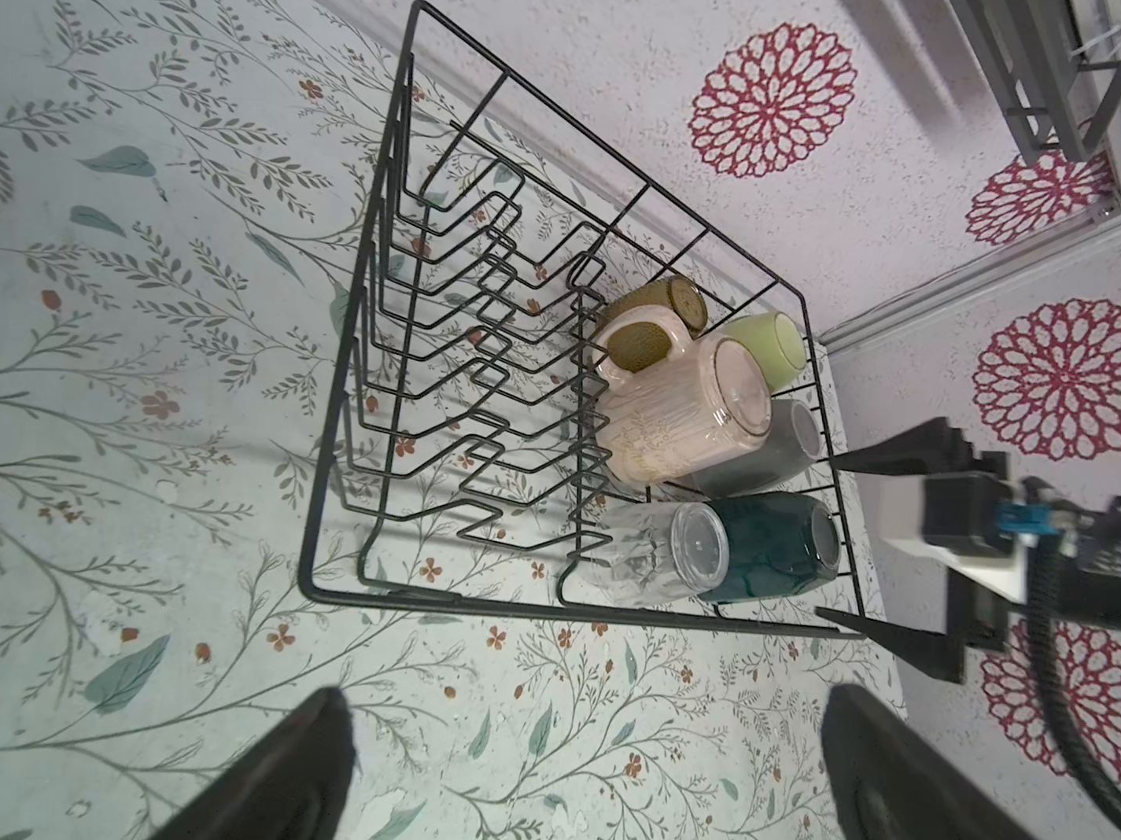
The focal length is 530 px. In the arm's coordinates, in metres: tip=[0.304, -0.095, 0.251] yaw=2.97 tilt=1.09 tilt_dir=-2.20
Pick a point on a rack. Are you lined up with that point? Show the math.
Rack: pixel (501, 426)
Going straight down, the gripper lands at: (272, 704)
Gap right in the picture ≈ 0.114 m
Gap up in the picture ≈ 0.175 m
Picture right, in the arm's axes = (cos(yaw), sin(yaw)) = (cos(2.97), sin(2.97)) = (-0.985, 0.171)
Picture up, in the arm's axes = (-sin(yaw), cos(yaw)) = (-0.171, -0.985)
Move = gap right × picture right + gap up × picture up = 0.114 × (-0.985, 0.171) + 0.175 × (-0.171, -0.985) = (-0.142, -0.153) m
Goal = tip + move = (0.304, -0.095) + (-0.142, -0.153) = (0.162, -0.248) m
Distance to move = √((-0.142)² + (-0.153)²) = 0.209 m
Lined up (within 0.02 m)? 0.209 ≥ 0.02, so no
